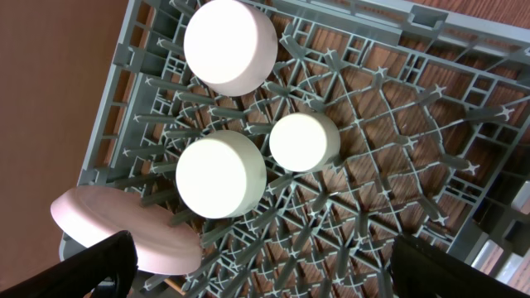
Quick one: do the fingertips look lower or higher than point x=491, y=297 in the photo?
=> In the photo, the fingertips appear higher than point x=491, y=297.
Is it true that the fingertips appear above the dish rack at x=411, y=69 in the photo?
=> No.
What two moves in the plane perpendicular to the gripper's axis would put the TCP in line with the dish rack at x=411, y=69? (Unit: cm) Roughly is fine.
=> Needs 17 cm right and 2 cm up to point at the dish rack.
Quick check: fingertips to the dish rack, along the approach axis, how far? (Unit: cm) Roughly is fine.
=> 26 cm along the approach axis.
